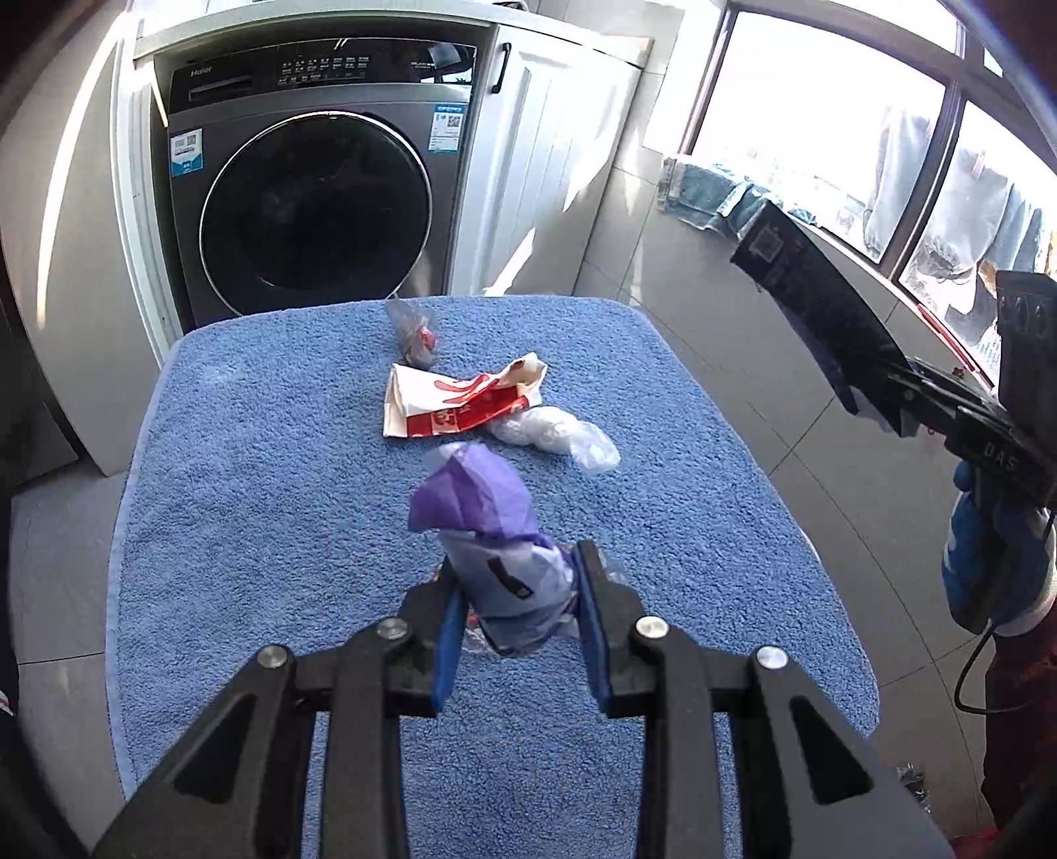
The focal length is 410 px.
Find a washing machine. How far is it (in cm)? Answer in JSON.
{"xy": [314, 159], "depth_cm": 51.7}
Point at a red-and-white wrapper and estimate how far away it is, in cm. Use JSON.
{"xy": [423, 404], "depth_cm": 29.4}
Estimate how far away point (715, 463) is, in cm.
36.1
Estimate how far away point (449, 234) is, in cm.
82.2
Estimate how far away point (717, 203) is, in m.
0.663
